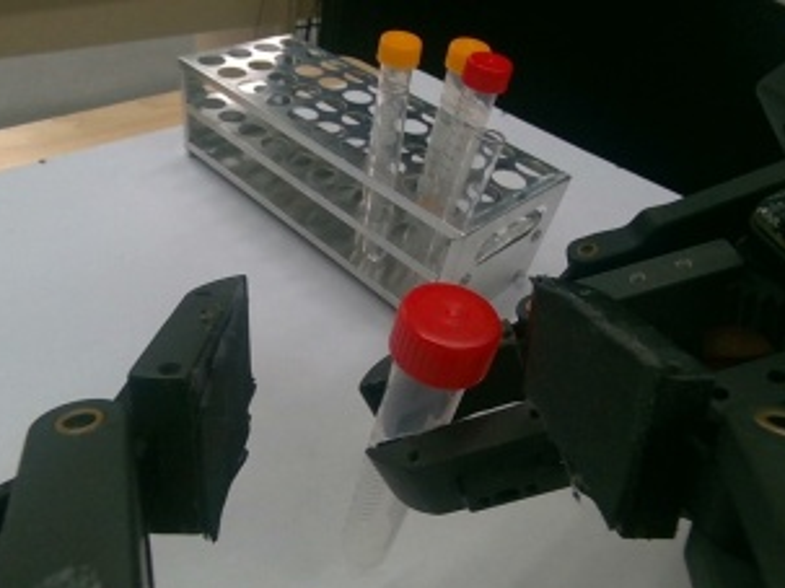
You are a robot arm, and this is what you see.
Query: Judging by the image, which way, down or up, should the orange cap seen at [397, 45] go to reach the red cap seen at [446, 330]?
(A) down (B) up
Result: A
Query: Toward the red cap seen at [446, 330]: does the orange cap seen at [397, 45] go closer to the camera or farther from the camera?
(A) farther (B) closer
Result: B
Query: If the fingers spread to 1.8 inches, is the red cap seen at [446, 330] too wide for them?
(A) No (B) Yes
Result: A
